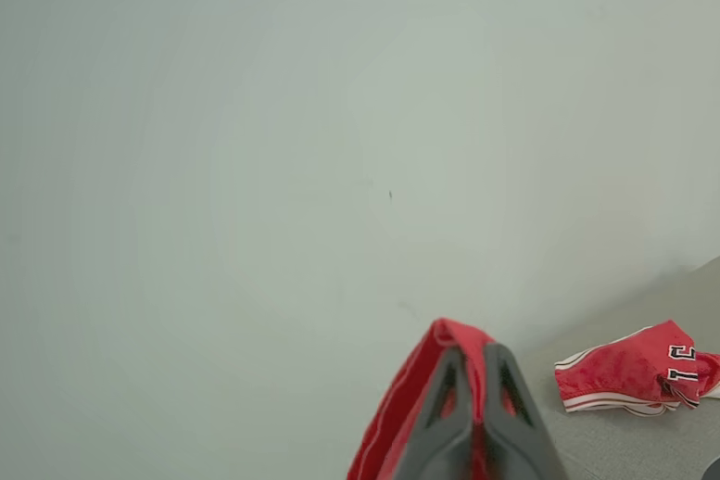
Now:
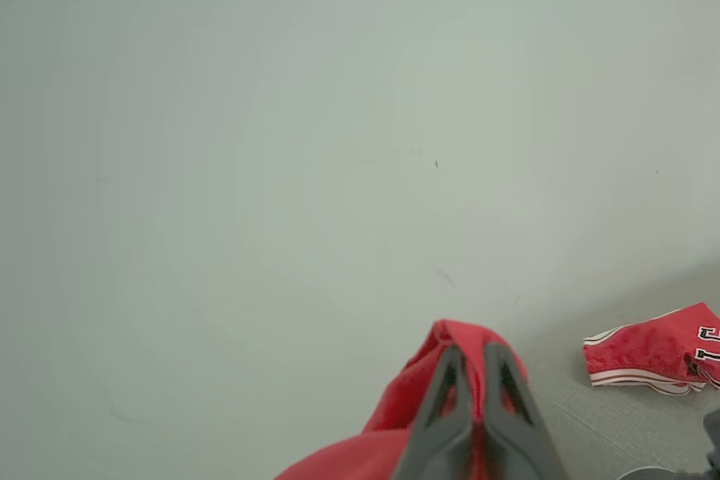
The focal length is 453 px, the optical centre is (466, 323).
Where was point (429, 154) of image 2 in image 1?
[382, 184]
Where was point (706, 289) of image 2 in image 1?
[671, 304]
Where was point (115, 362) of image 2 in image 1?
[46, 431]
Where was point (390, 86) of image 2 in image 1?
[336, 117]
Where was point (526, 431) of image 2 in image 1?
on the gripper
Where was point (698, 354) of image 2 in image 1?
[670, 374]
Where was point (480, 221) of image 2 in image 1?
[441, 248]
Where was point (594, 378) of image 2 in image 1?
[568, 404]
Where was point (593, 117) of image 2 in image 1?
[548, 137]
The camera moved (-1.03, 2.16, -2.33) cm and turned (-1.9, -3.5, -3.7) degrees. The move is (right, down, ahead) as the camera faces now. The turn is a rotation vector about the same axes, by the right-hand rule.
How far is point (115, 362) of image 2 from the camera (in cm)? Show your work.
Same point in image 1: (46, 431)
Lens distortion: too large to triangulate
Depth by eye ≈ 45.6 cm
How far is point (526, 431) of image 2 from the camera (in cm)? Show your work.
Same point in image 1: it moves with the camera, so can't triangulate
Depth by eye ≈ 8.1 cm
